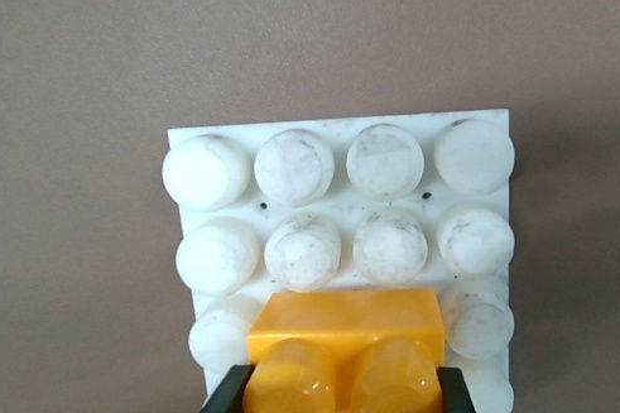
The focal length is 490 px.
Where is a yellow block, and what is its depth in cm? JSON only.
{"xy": [335, 355], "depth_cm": 15.3}
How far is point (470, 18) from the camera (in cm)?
18.0
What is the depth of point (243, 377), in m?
0.148
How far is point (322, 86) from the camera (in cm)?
18.5
